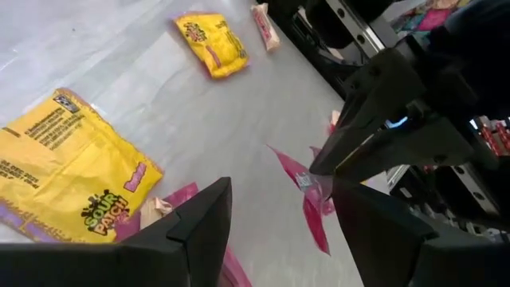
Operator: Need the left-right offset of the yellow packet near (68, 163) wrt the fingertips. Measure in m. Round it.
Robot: left: 0.12
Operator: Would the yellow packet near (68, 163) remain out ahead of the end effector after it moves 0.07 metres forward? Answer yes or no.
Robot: No
